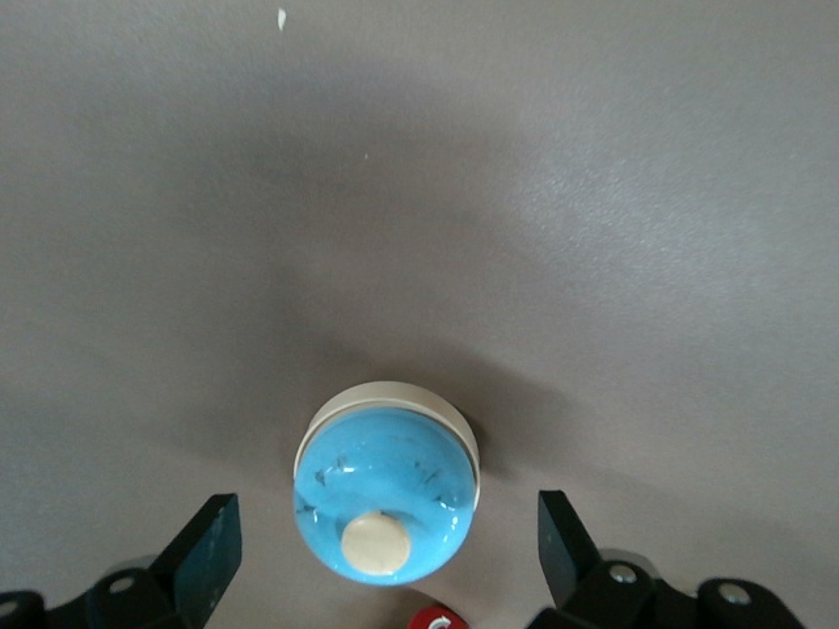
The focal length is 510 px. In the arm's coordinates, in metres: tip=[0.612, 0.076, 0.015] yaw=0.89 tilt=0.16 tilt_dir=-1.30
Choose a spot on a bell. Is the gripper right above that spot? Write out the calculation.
Bell: pixel (383, 498)
Where the gripper would land: (389, 501)
Error right in the image ≈ 0.001 m
Error up in the image ≈ 0.012 m
Image right, in the arm's axes = (cos(yaw), sin(yaw)) = (cos(0.89), sin(0.89)) = (0.629, 0.777)
Image up, in the arm's axes = (-sin(yaw), cos(yaw)) = (-0.777, 0.629)
Move = error right × image right + error up × image up = 0.001 × (0.629, 0.777) + 0.012 × (-0.777, 0.629) = (-0.009, 0.008) m
New position = tip + move = (0.612, 0.076) + (-0.009, 0.008) = (0.603, 0.084) m
Distance to move = √((-0.009)² + 0.008²) = 0.012 m
Lined up (within 0.02 m)? 0.012 < 0.02, so yes
